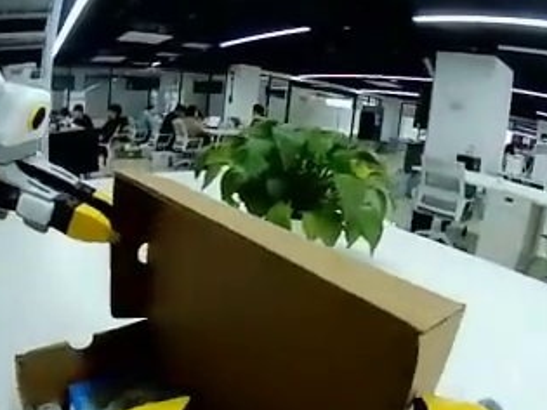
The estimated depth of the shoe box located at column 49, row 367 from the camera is 29 cm.
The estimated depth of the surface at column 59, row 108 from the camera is 550 cm.
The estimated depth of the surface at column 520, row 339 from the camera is 50 cm.
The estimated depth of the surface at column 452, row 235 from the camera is 311 cm.
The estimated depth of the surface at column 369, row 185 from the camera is 62 cm.
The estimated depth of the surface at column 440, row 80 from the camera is 510 cm.
